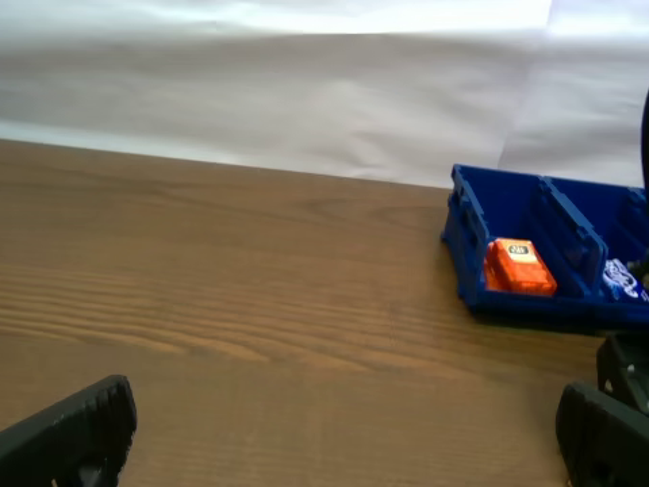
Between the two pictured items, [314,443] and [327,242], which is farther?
[327,242]

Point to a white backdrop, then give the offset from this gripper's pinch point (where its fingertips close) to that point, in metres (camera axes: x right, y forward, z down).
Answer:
(253, 81), offset (-0.093, 0.465, -0.242)

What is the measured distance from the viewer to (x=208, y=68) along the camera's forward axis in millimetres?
555

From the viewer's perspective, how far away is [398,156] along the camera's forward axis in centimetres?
60.7

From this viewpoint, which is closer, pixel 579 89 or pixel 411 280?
pixel 411 280

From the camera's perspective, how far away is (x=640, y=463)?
2.56 inches

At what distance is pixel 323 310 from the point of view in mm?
373

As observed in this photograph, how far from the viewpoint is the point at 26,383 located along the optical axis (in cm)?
28.5

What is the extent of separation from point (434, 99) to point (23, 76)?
532mm

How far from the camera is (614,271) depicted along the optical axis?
1.307 feet

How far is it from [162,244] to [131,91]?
26.0 centimetres

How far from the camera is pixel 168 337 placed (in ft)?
1.085

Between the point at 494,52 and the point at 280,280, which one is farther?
the point at 494,52

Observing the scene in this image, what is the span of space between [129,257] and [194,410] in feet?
0.614

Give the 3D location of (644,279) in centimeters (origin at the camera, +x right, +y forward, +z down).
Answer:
(20.3, 27.0, 2.3)

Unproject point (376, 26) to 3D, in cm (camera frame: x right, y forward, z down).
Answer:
(6.3, 52.0, -25.9)

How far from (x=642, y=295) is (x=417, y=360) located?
0.214 m

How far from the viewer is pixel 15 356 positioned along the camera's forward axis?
30.2 cm
